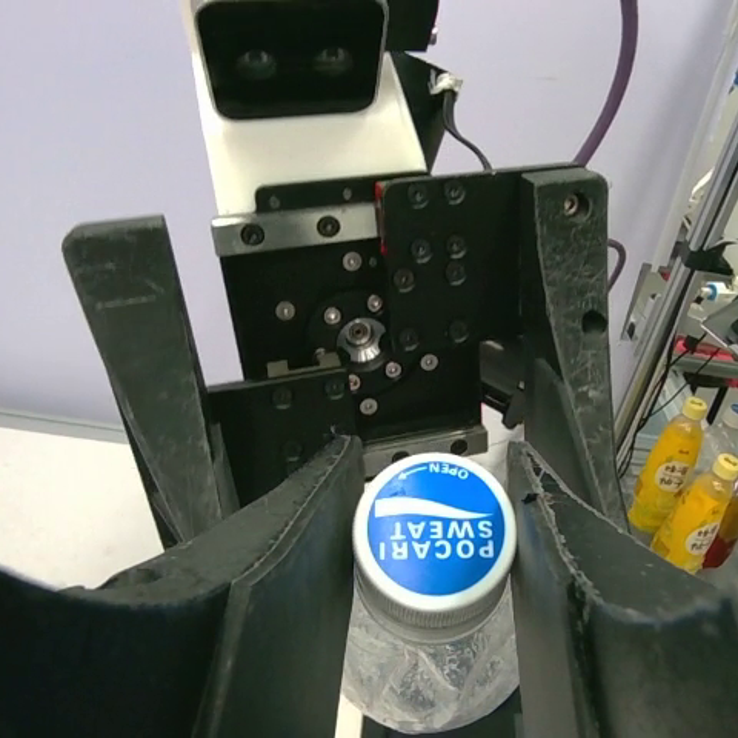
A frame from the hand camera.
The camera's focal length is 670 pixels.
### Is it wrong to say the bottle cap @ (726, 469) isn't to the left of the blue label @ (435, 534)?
no

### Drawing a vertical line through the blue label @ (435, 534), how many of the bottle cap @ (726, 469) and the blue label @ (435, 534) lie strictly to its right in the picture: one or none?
one

